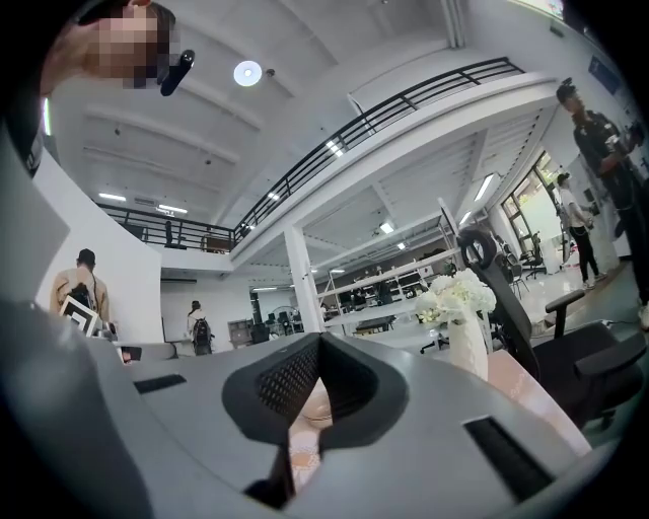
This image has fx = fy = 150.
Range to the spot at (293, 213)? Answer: 247.2 cm
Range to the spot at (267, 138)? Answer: 379.5 cm
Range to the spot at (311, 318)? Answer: 206.3 cm
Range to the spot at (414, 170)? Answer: 206.1 cm
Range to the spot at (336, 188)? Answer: 200.1 cm
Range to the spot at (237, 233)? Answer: 429.7 cm
